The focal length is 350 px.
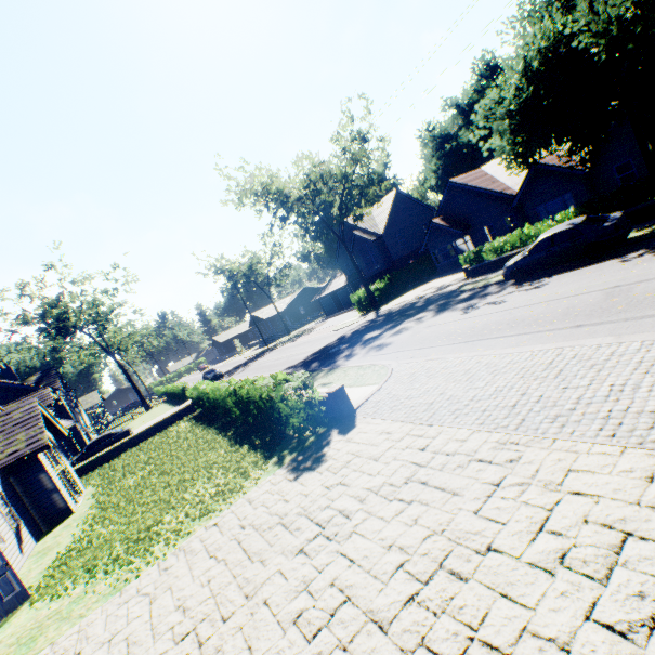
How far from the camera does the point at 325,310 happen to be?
58.9 meters

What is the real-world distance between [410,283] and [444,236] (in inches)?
254

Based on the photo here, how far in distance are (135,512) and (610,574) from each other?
489 inches

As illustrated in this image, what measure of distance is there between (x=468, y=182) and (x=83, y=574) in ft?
115

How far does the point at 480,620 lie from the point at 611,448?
292cm

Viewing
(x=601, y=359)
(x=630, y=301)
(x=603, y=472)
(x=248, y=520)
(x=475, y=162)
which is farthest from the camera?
(x=475, y=162)

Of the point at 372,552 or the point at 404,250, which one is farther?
the point at 404,250

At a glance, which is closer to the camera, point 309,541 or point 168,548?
point 309,541

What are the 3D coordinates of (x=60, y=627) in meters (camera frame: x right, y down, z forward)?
(-5.41, 6.07, 6.93)

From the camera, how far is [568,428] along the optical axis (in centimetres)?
536

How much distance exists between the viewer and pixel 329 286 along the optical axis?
57.1 metres

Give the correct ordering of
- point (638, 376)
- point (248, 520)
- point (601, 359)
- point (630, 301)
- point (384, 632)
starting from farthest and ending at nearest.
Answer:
point (630, 301)
point (248, 520)
point (601, 359)
point (638, 376)
point (384, 632)

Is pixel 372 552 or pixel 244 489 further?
pixel 244 489

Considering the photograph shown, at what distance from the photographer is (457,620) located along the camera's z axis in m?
3.48

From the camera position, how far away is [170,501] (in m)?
10.7

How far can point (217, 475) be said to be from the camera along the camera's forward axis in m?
10.8

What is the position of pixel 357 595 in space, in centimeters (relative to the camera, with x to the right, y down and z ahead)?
(39, 341, 432)

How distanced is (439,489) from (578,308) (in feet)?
24.8

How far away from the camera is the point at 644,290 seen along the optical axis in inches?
346

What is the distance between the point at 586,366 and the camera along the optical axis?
665cm

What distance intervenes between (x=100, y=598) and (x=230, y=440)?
22.2 ft

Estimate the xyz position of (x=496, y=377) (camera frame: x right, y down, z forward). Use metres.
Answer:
(3.94, 1.16, 8.01)

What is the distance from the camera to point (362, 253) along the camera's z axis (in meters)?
45.5
